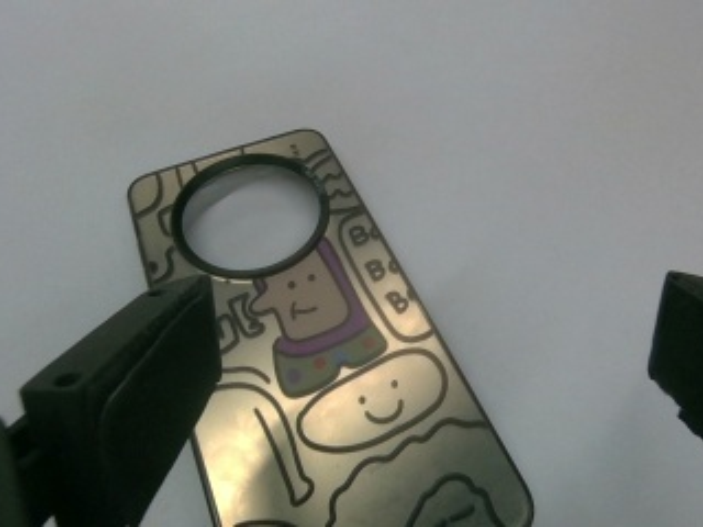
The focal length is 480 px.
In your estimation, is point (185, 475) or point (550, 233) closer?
point (185, 475)

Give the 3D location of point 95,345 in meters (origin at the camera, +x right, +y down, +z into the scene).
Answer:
(-0.036, 0.012, 0.069)

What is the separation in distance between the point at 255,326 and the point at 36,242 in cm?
10.0

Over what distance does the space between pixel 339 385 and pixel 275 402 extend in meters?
0.019

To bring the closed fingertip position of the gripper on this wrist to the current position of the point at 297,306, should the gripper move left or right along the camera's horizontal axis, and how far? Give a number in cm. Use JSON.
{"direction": "left", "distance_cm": 3.5}

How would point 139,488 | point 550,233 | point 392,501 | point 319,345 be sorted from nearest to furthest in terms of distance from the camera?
point 139,488
point 392,501
point 319,345
point 550,233

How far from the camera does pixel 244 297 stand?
15.9 cm

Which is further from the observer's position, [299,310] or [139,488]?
[299,310]

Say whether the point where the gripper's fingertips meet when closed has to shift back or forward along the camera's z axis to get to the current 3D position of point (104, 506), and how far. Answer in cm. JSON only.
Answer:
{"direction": "back", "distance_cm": 5.0}

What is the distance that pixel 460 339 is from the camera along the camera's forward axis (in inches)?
6.42

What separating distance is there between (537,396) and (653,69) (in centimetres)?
19.4

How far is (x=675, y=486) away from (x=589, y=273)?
0.246ft

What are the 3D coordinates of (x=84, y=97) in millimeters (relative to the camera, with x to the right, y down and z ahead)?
(-123, -77, 230)

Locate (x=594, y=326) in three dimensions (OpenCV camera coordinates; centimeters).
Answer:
(8.7, 2.2, 16.4)

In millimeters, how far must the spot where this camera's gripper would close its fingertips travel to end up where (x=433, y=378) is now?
42

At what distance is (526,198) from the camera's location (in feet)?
0.637

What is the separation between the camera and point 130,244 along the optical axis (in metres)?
0.187

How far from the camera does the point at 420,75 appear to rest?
0.770 ft

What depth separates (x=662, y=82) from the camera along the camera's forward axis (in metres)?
0.231

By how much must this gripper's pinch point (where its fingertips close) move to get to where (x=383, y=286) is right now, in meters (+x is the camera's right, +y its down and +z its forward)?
(-0.007, 0.000, 0.048)

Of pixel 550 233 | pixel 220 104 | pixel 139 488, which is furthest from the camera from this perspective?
pixel 220 104

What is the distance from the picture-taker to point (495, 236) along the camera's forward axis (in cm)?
18.5

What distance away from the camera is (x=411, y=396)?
141mm

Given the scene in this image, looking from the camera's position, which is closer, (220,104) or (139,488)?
(139,488)

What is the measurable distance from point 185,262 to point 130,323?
98 mm

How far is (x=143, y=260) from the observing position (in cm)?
17.1

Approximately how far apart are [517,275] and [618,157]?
0.273 ft
